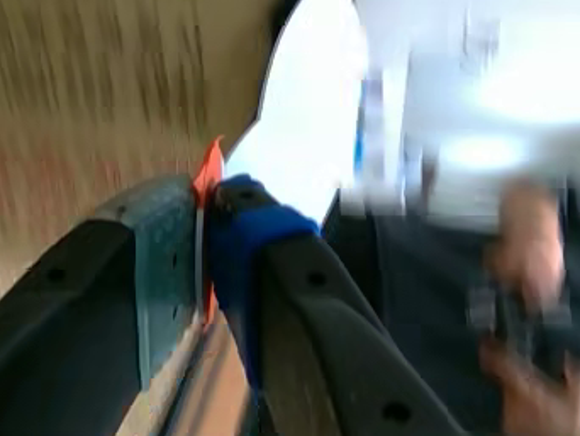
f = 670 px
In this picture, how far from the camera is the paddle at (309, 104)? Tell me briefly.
The depth is 167 mm.

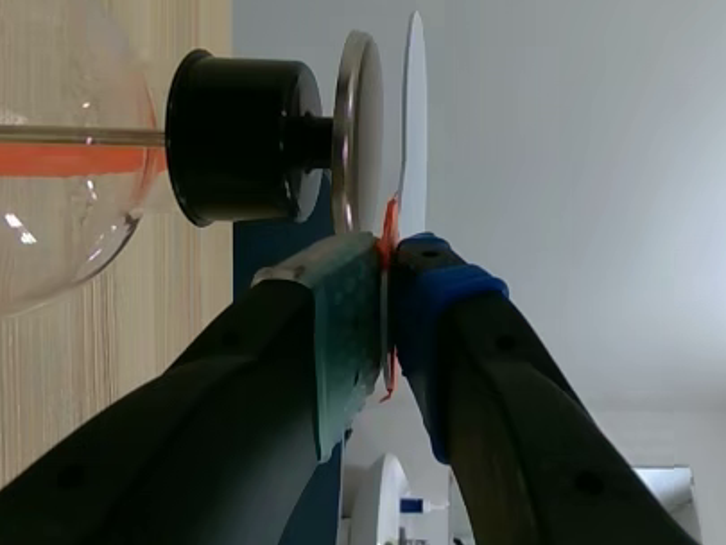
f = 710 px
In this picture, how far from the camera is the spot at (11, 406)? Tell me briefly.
The depth is 296 mm.

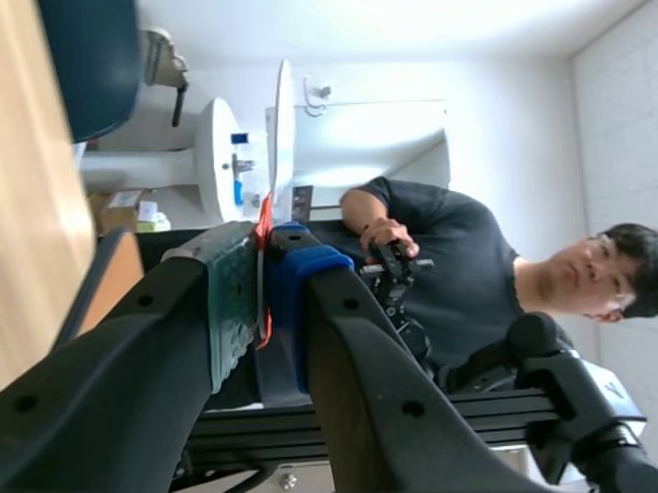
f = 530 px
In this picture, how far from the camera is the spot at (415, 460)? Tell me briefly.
The depth is 59 mm.

